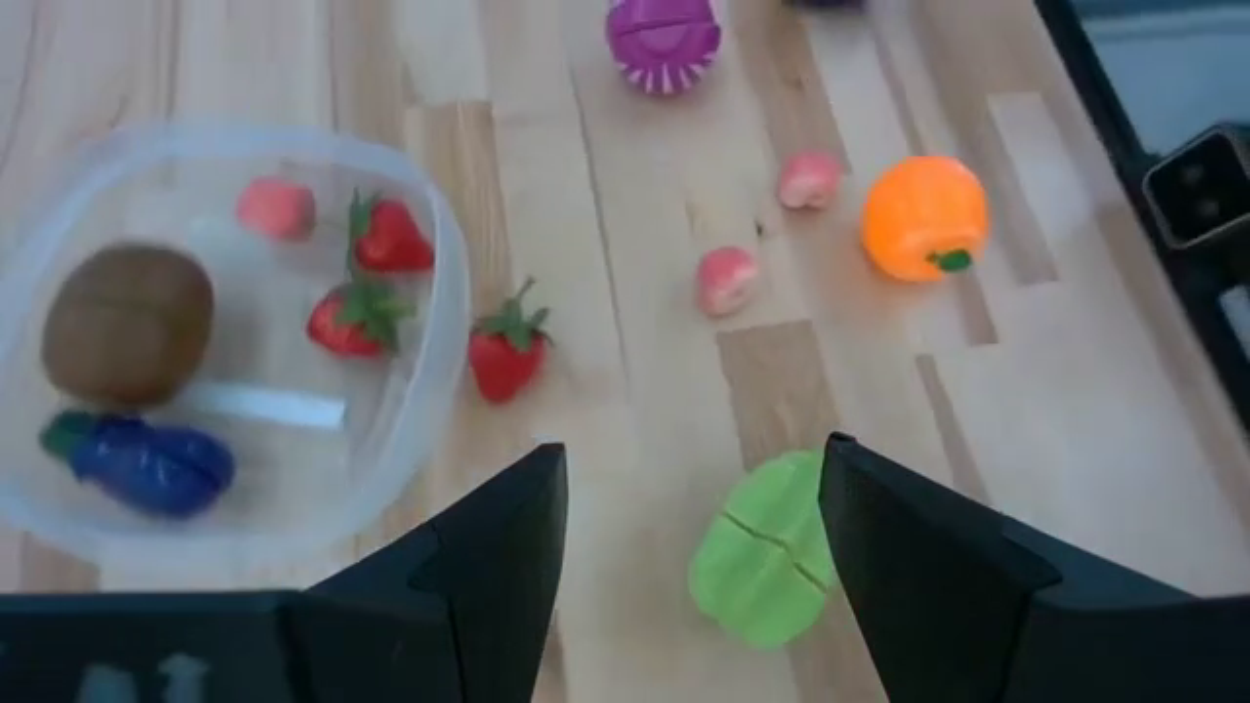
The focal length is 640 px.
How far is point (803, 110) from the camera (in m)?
0.334
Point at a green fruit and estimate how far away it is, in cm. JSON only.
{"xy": [762, 567], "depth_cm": 22.3}
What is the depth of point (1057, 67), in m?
0.352
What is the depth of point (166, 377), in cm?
23.8
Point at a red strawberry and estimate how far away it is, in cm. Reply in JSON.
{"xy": [358, 313], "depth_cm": 25.0}
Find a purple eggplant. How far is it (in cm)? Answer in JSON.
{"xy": [159, 465], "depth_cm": 22.4}
